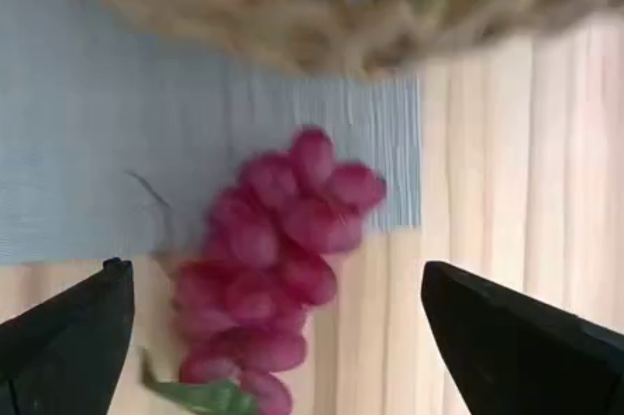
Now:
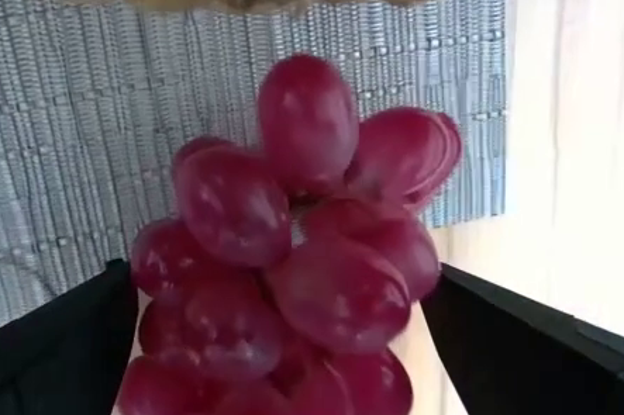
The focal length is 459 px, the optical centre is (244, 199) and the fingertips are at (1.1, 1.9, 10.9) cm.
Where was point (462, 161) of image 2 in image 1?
[392, 191]
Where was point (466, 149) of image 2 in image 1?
[396, 183]
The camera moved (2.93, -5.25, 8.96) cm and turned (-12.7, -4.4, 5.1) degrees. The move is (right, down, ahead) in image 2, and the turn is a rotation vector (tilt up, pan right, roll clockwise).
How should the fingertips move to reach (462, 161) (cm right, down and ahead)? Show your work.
In image 1: (392, 191)
Lens distortion: small
Without the rotation = (392, 191) rotated by (12.7, 4.4, -5.1) degrees = (432, 70)
Parallax in y = 70 - 161 = -91 px
Pixels from centre = 70 - 199 = -129 px
Depth = (focal length * move down - pixels from centre * move ahead) / parallax = (459 * (-5.25) - (-129) * 8.96) / (-91) = (-2409.75 - (-1155.84)) / (-91) = -1253.91 / (-91) = 13.8 cm
Right of the camera = (x - centre x) * depth / focal length = (462 - 244) * 13.8 / 459 = 6.6 cm
Down from the camera = (y - centre y) * depth / focal length = (161 - 199) * 13.8 / 459 = -1.1 cm
From the fingertips = (right, down, depth) - fingertips = (6.6, -1.1, 13.8) - (1.1, 1.9, 10.9) = (5.5, -3.0, 2.9) cm
Would closing now pinch that exact spot? no
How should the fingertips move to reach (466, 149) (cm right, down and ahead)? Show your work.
In image 1: (396, 183)
Lens distortion: small
Without the rotation = (396, 183) rotated by (12.7, 4.4, -5.1) degrees = (436, 60)
Parallax in y = 60 - 149 = -89 px
Pixels from centre = 60 - 199 = -139 px
Depth = (focal length * move down - pixels from centre * move ahead) / parallax = (459 * (-5.25) - (-139) * 8.96) / (-89) = (-2409.75 - (-1245.44)) / (-89) = -1164.31 / (-89) = 13.1 cm
Right of the camera = (x - centre x) * depth / focal length = (466 - 244) * 13.1 / 459 = 6.3 cm
Down from the camera = (y - centre y) * depth / focal length = (149 - 199) * 13.1 / 459 = -1.4 cm
From the fingertips = (right, down, depth) - fingertips = (6.3, -1.4, 13.1) - (1.1, 1.9, 10.9) = (5.2, -3.3, 2.2) cm
Would closing now pinch that exact spot? no
